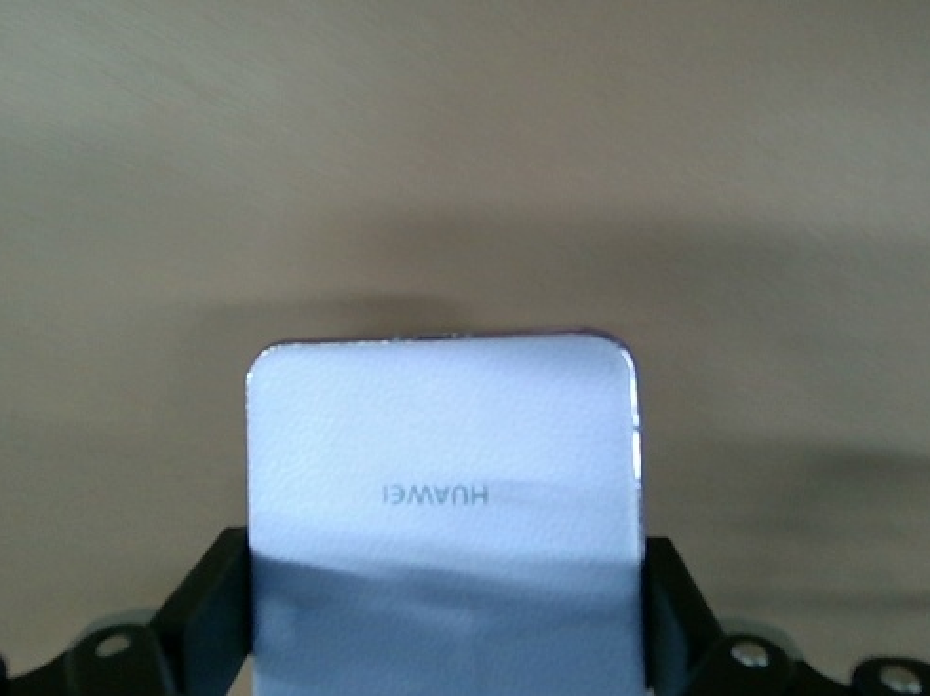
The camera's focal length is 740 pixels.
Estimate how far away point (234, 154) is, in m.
0.18
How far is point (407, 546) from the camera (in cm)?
13.4
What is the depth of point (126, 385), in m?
0.19
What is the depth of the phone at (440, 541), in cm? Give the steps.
Real size ≈ 7.2 cm
Endpoints: (252, 545), (643, 537)
Size in pixels = sqrt((643 - 252)^2 + (545 - 537)^2) = 391 px
Distance from the camera = focal length * real size / size in pixels = 740 * 7.2 / 391 = 13.6 cm
